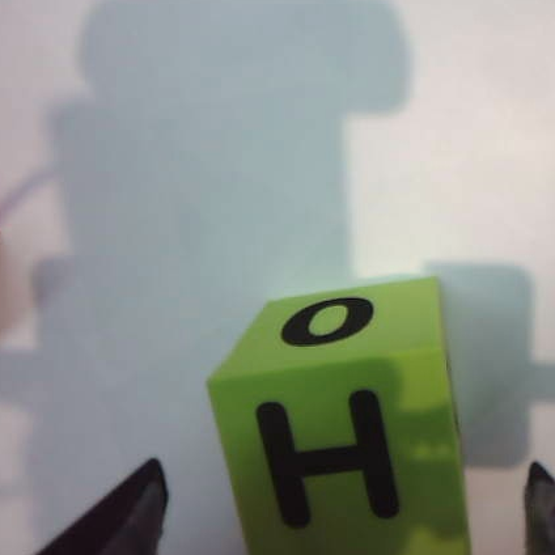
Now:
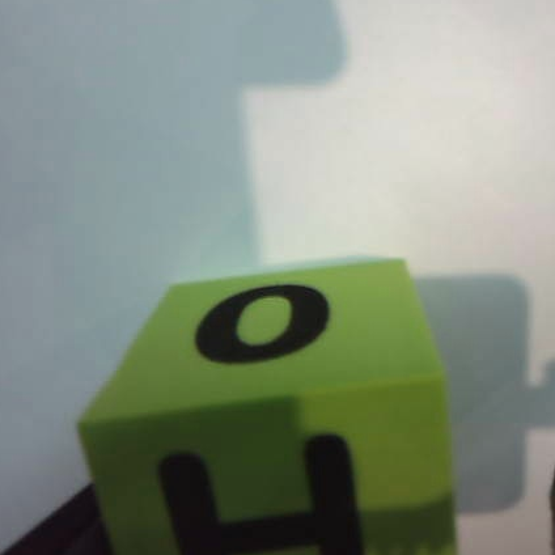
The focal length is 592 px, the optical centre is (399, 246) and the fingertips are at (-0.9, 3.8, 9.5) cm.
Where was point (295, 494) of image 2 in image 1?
[344, 431]
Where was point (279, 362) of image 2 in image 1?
[335, 344]
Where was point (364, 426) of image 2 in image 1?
[389, 384]
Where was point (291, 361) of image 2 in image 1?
[343, 344]
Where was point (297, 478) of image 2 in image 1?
[345, 420]
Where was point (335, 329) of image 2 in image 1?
[375, 323]
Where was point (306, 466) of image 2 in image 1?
[351, 412]
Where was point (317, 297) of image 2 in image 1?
[366, 304]
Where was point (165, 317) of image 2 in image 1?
[263, 321]
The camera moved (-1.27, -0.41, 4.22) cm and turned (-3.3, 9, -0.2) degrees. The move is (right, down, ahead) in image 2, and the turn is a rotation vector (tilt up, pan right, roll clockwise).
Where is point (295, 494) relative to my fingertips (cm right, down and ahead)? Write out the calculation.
Match in image 1: (344, 431)
Lens distortion: small
Without the rotation = (344, 431) rotated by (3.3, -9, 0.2) degrees = (249, 398)
Disparity in y = 398 − 494 = -96 px
Pixels from centre = 398 − 246 = 152 px
Depth = (focal length × move down − pixels from centre × move ahead) / disparity = (592 × (-0.41) − 152 × 4.22) / (-96) = (-242.72 − 641.44) / (-96) = -884.16 / (-96) = 9.2 cm
Right of the camera = (x − centre x) × depth / focal length = (295 − 399) × 9.2 / 592 = -1.6 cm
Down from the camera = (y − centre y) × depth / focal length = (494 − 246) × 9.2 / 592 = 3.9 cm
Offset = (right, down, depth) − fingertips = (-1.6, 3.9, 9.2) − (-0.9, 3.8, 9.5) = (-0.7, 0.1, -0.3) cm
Between the fingers? yes
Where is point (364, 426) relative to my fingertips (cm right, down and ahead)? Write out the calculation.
Match in image 1: (389, 384)
Lens distortion: small
Without the rotation = (389, 384) rotated by (3.3, -9, 0.2) degrees = (295, 350)
Disparity in y = 350 − 426 = -76 px
Pixels from centre = 350 − 246 = 104 px
Depth = (focal length × move down − pixels from centre × move ahead) / disparity = (592 × (-0.41) − 104 × 4.22) / (-76) = (-242.72 − 438.88) / (-76) = -681.6 / (-76) = 9.0 cm
Right of the camera = (x − centre x) × depth / focal length = (364 − 399) × 9.0 / 592 = -0.5 cm
Down from the camera = (y − centre y) × depth / focal length = (426 − 246) × 9.0 / 592 = 2.7 cm
Offset = (right, down, depth) − fingertips = (-0.5, 2.7, 9.0) − (-0.9, 3.8, 9.5) = (0.4, -1.1, -0.5) cm
Between the fingers? maybe
